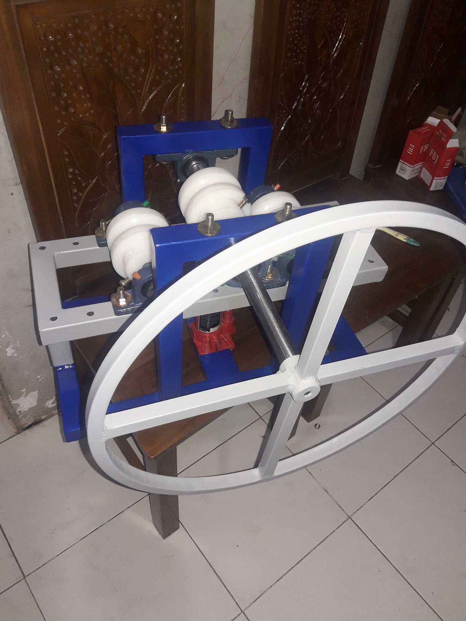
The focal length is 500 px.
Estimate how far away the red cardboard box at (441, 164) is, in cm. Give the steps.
Edge pixels: (452, 138), (432, 190)
Real size ≈ 20.1 cm
Apparent size = √((452 - 432)² + (190 - 138)²) = 56 px
Distance from the camera = focal length · real size / apparent size = 500 · 20.1 / 56 = 179.5 cm
